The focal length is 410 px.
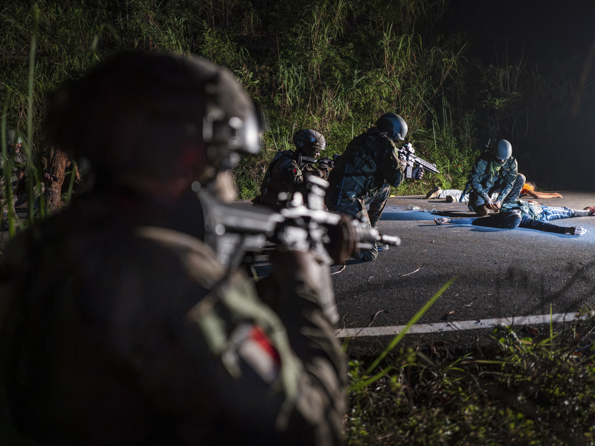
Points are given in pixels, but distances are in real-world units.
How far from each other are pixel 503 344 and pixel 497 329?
13cm

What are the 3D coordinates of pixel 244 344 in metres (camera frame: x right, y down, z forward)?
(-0.07, 0.15, 0.51)

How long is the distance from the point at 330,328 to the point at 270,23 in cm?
1592

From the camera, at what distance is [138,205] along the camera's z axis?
0.58 meters

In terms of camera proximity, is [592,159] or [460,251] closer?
[460,251]

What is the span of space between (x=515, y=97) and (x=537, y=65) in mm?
1374

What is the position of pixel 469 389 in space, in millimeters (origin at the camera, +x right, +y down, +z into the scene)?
(595, 574, 1426)

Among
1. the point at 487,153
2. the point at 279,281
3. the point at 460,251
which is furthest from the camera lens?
the point at 487,153

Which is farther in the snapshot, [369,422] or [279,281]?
[369,422]

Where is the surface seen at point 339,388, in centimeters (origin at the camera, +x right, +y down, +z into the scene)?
(6, 25, 63)

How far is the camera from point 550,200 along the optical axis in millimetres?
10701

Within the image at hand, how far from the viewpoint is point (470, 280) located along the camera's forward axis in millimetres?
3697

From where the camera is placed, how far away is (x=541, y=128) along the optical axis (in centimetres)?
1592

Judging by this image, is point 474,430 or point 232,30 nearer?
point 474,430

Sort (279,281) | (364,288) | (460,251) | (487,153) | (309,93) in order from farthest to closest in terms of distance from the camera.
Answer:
(309,93) → (487,153) → (460,251) → (364,288) → (279,281)

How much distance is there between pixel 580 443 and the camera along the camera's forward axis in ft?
3.60

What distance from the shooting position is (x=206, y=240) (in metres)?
0.80

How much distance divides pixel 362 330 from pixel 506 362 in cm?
107

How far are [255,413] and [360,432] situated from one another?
81cm

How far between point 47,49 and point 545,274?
9.90 meters

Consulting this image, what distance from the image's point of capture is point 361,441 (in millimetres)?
1134

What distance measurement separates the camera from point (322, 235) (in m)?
1.03

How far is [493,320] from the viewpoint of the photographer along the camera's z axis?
2.68m
